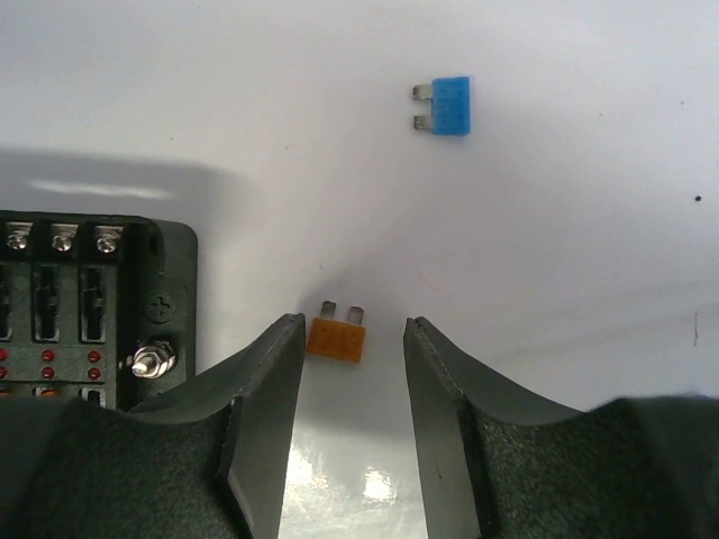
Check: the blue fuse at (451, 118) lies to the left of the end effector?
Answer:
No.
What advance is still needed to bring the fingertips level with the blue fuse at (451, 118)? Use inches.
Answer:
Roughly 2.1 in ahead of the tips.
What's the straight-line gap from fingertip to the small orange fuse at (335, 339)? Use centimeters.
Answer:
Something like 0.6 cm.
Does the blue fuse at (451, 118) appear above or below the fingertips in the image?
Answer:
In the image, the blue fuse at (451, 118) is above the fingertips.
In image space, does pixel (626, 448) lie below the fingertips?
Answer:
Yes.
